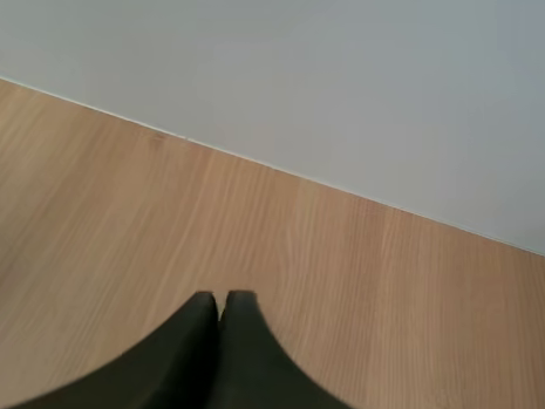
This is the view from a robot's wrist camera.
Operator: Now determine: the point at (x=497, y=394) or the point at (x=383, y=38), which is farther from the camera? Reply in plain English.
Robot: The point at (x=497, y=394).
Operator: How far off is the point at (x=426, y=195) from whoever took this picture? Reply in plain English.
Robot: It's 39.4 cm away.
Operator: Which is at a greater distance from the camera, the point at (x=40, y=239) or the point at (x=206, y=191)? Reply in plain English.
Robot: The point at (x=206, y=191) is further away.
Operator: Tell me how far into the scene the point at (x=170, y=18) sits, measured from the camera. Reply in plain English.
Robot: About 30.4 cm from the camera.
Operator: Guess how far the point at (x=429, y=125) is from the lens. Reply in plain English.
Robot: About 33.0 cm.
